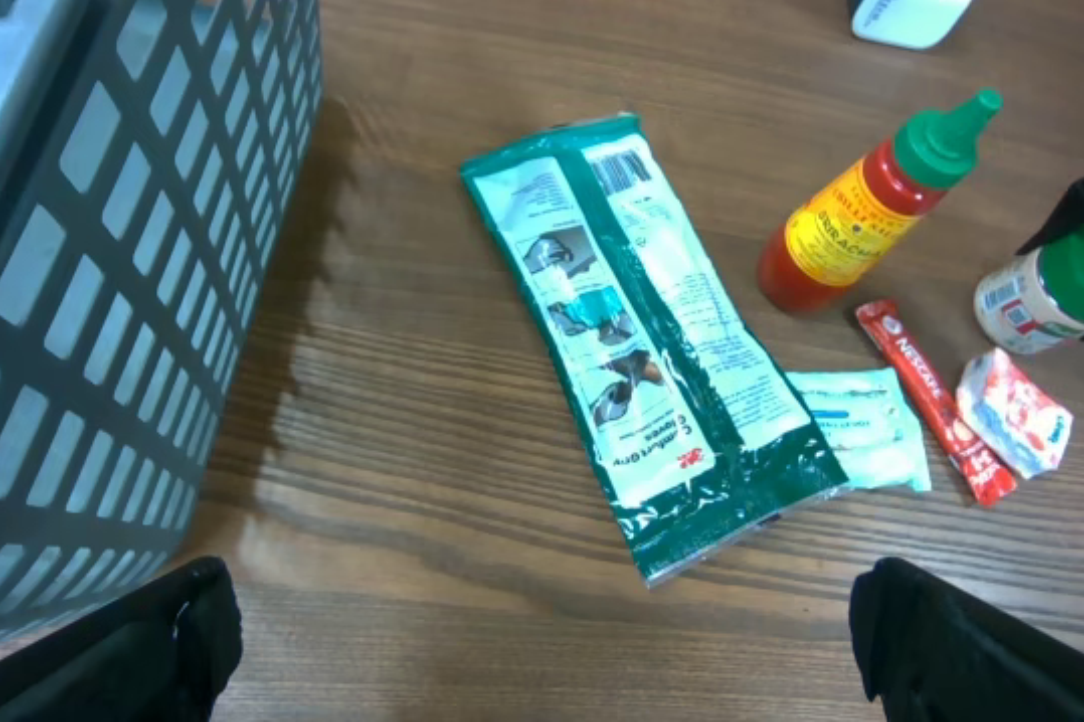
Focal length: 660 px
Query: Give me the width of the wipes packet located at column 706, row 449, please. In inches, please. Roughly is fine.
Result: I'd say 5 in.
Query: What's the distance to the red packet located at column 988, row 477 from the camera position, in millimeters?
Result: The camera is 428 mm from the red packet located at column 988, row 477.
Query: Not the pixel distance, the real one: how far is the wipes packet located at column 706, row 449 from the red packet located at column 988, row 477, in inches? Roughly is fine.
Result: Around 8 in.
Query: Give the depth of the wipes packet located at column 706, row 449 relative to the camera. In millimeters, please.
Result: Depth: 376 mm.
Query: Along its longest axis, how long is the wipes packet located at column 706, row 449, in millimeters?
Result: I'd guess 294 mm.
